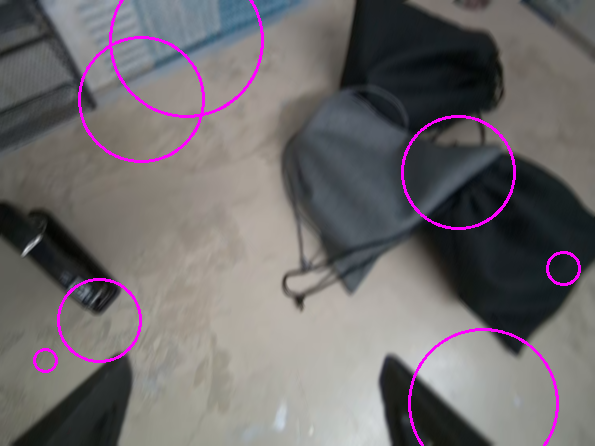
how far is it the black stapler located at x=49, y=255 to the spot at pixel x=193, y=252 About 14.7 centimetres
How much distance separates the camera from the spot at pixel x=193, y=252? About 31.8 centimetres
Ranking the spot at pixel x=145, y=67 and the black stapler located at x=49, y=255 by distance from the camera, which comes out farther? The spot at pixel x=145, y=67
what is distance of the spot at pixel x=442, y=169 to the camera About 31.4 centimetres
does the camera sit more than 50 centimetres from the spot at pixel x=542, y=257 Nope
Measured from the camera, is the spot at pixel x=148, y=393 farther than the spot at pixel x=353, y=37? Nope
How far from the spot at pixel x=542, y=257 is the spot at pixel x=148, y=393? About 42.1 centimetres
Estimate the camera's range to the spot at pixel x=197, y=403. About 27.1 centimetres
